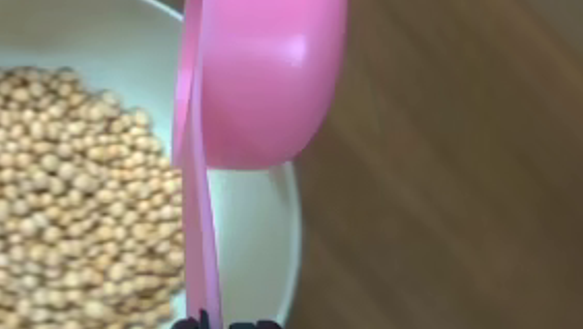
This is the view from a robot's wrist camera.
Question: Work out which of the point at (x=209, y=315) and the point at (x=44, y=178) is closer to the camera.
Answer: point at (x=209, y=315)

Question: How far does the camera sit from the point at (x=32, y=3), in millimeters? Just the number.
Answer: 235

Question: Report the depth value at the point at (x=445, y=234). Report lengths in millimeters. Just the number.
Answer: 385

Question: Estimate the camera's range to the point at (x=38, y=301). Report lengths in millimeters. Just the number.
Answer: 241

Question: What is the direct line distance between the point at (x=44, y=178) and the point at (x=445, y=234), in millimeters? Just the number.
Answer: 228

